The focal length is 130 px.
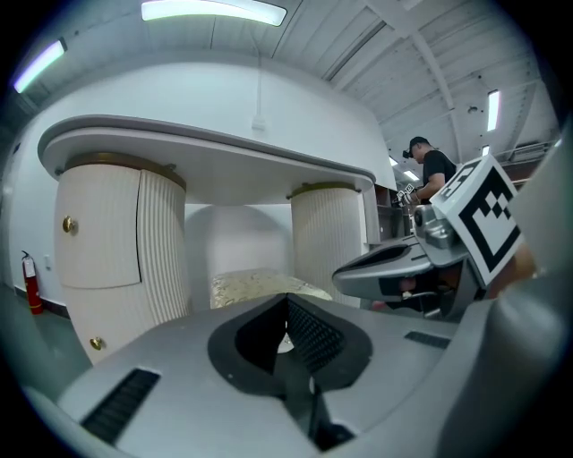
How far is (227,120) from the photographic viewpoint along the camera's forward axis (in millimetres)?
730

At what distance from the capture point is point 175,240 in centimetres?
30.0

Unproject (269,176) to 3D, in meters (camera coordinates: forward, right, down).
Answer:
(0.393, -0.047, -0.155)

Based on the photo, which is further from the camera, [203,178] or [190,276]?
[190,276]

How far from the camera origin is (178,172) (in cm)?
29.0

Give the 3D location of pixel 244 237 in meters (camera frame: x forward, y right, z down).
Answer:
(0.763, -0.235, 0.058)

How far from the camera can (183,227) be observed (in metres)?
0.37

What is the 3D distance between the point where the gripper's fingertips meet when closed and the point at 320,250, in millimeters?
372

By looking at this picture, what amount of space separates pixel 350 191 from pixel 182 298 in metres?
0.64

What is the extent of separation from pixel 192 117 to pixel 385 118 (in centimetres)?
308.1

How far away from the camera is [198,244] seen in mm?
660

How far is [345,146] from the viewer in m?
1.16

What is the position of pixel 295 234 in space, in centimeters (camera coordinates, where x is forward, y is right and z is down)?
(53.7, 4.2, 2.9)

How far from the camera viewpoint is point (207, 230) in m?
0.69

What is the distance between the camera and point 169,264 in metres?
0.27

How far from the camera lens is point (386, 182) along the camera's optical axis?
4.787ft

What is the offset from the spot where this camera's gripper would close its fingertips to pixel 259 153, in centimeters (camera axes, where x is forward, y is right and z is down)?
(16.8, -6.7, -22.0)

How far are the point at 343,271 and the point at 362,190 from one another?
1.794 ft

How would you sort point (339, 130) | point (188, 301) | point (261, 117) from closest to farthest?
point (188, 301) → point (261, 117) → point (339, 130)

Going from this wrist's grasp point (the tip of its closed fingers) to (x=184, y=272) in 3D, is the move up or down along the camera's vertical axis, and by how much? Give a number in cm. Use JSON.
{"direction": "down", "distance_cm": 8.3}

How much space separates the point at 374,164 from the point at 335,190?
1.45m

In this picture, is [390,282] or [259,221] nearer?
[390,282]

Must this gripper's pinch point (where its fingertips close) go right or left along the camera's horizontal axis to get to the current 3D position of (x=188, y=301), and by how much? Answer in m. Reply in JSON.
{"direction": "left", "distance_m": 0.305}

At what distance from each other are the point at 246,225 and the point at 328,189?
0.51 meters

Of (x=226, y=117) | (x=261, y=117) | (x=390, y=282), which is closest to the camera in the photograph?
(x=390, y=282)

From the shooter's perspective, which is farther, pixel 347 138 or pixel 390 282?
pixel 347 138

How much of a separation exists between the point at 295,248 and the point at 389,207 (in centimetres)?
128.7
